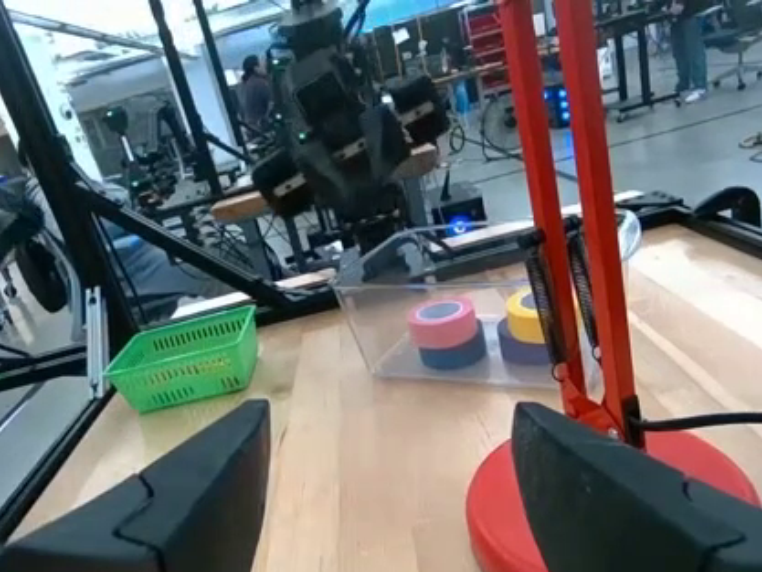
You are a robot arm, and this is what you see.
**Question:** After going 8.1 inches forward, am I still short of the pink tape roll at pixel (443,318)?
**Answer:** yes

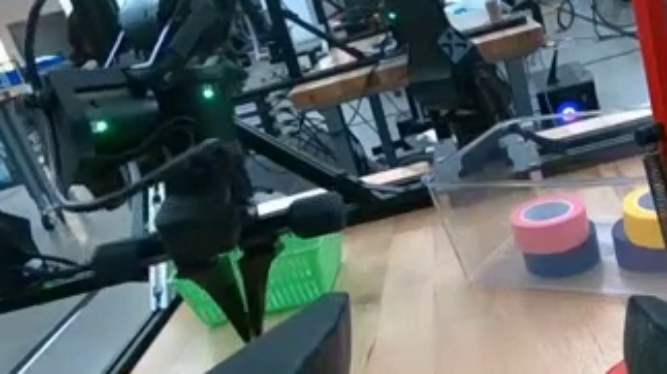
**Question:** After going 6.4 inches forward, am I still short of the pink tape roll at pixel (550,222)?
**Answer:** yes

